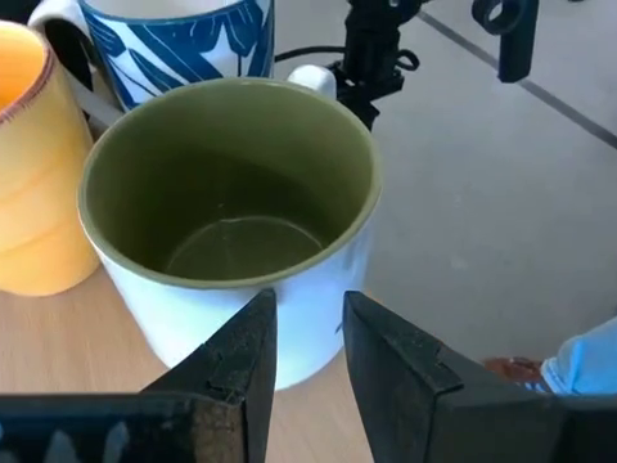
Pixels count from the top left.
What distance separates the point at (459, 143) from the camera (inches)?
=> Somewhere near 73.1 in.
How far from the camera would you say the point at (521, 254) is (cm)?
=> Somewhere near 149.8 cm.
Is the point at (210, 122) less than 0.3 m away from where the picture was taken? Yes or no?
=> Yes.
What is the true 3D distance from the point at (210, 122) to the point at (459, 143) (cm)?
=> My estimate is 186.7 cm.
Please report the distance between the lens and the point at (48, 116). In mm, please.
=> Looks like 136 mm.
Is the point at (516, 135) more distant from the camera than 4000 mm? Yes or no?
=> No.
